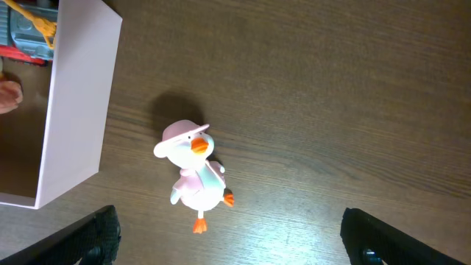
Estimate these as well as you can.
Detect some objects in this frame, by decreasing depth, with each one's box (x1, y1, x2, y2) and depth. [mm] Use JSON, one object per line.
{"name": "pink toy figure", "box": [154, 120, 234, 233], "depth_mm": 256}
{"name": "white box", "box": [0, 0, 122, 209], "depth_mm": 210}
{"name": "blue-gray plastic container", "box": [10, 4, 57, 60], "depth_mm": 202}

